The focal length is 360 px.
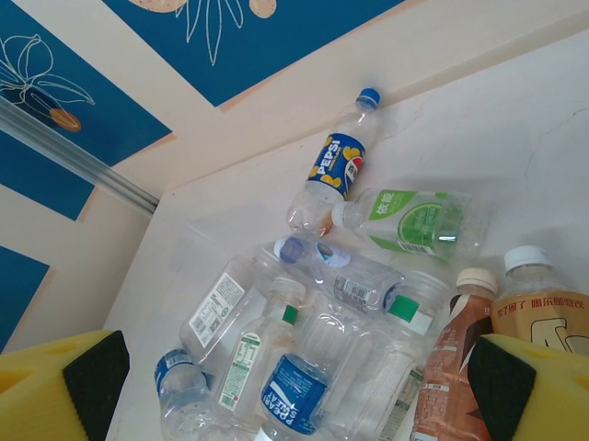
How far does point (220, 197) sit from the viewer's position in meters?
0.710

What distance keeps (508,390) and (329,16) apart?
475mm

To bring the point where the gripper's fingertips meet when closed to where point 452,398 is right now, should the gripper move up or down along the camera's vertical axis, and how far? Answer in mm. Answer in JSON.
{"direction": "down", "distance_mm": 88}

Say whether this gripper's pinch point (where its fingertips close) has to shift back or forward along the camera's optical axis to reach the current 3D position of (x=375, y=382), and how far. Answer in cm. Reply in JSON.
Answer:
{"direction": "forward", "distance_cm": 20.3}

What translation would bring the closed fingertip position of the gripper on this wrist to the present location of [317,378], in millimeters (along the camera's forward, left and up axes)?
(232, -21, -110)

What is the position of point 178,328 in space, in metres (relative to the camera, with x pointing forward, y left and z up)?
(0.577, 0.183, -0.173)

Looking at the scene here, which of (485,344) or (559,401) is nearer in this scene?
(559,401)

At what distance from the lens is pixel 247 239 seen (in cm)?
58.6

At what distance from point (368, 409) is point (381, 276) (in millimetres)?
117

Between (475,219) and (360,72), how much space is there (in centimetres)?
28.3

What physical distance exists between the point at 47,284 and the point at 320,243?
0.618 metres

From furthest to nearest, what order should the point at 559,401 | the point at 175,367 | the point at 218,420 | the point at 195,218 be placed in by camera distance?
the point at 195,218
the point at 175,367
the point at 218,420
the point at 559,401

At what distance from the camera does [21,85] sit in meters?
0.658

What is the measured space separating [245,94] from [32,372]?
1.853ft

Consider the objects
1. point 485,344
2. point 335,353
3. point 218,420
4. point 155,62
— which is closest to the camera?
point 485,344

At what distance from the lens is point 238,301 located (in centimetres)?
44.3

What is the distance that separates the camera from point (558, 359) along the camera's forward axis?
74 millimetres

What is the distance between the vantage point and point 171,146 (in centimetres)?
73.4

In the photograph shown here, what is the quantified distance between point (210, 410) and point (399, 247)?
10.54 inches

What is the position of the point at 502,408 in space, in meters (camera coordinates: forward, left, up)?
(0.078, -0.046, -0.041)

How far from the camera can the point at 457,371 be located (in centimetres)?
25.6

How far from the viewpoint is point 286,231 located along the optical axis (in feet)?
1.759

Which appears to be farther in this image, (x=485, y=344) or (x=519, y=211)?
(x=519, y=211)

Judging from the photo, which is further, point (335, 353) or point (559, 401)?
point (335, 353)

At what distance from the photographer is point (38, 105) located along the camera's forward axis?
696mm

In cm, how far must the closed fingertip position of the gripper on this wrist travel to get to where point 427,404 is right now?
21.0

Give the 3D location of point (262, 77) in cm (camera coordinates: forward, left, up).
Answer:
(54.9, 4.5, 21.8)
